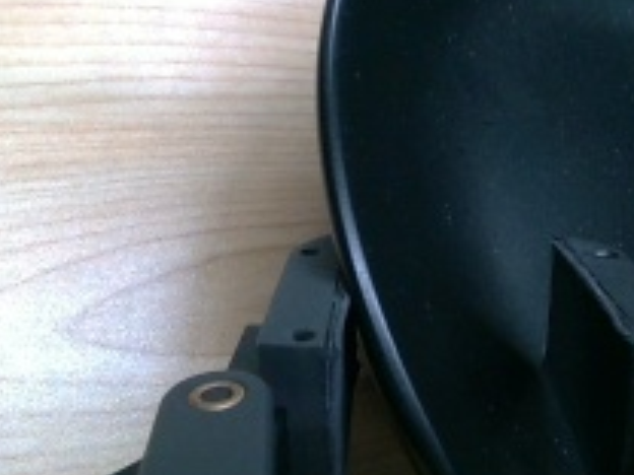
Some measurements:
Euclidean distance the surface at (10,41) to the surface at (571,379) - 12.9cm
range the surface at (528,455) to the surface at (632,150) - 10.6cm
farther target (the surface at (10,41), the surface at (483,351)) - The surface at (10,41)
the surface at (449,129) camera distance - 13.1cm
farther item, the surface at (632,150) vs the surface at (528,455) - The surface at (632,150)
